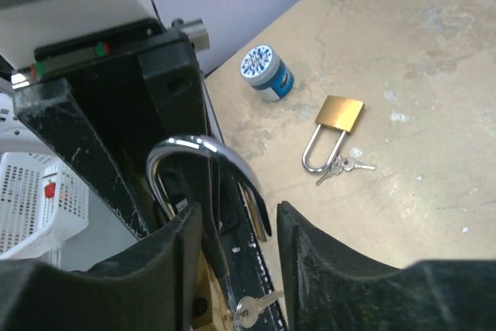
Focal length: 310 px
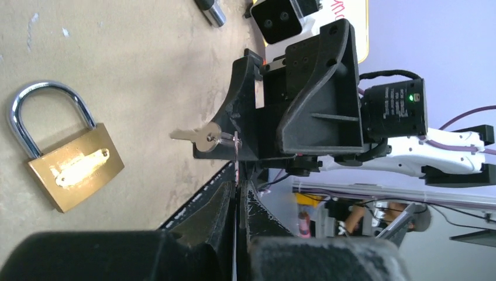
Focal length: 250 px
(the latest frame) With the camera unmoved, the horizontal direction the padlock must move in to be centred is right.
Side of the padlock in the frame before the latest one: right.
